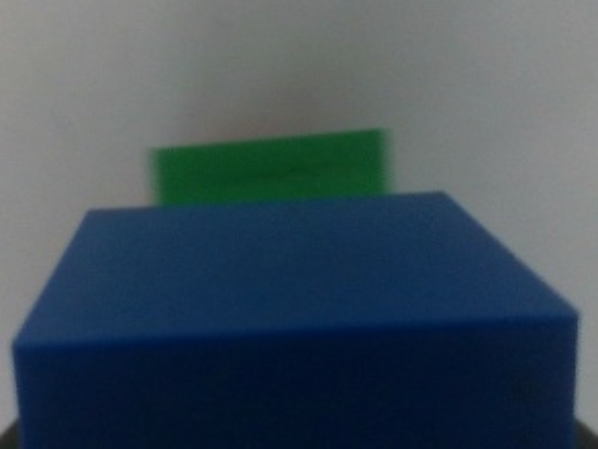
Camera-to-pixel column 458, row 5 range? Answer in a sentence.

Seen from the camera, pixel column 458, row 5 lies at a depth of 287 millimeters.

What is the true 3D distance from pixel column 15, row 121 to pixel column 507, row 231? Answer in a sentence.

A straight line from pixel column 15, row 121 to pixel column 507, row 231 would be 153 millimeters long.

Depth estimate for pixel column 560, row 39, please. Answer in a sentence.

Relative to the camera, pixel column 560, row 39 sits at a depth of 292 millimeters.

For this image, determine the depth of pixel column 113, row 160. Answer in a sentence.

The camera sees pixel column 113, row 160 at a depth of 273 millimeters.

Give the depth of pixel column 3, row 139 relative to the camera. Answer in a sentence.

Looking through the camera, pixel column 3, row 139 is about 267 millimeters away.

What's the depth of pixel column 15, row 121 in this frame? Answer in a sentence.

The distance from the camera to pixel column 15, row 121 comes out to 267 millimeters.

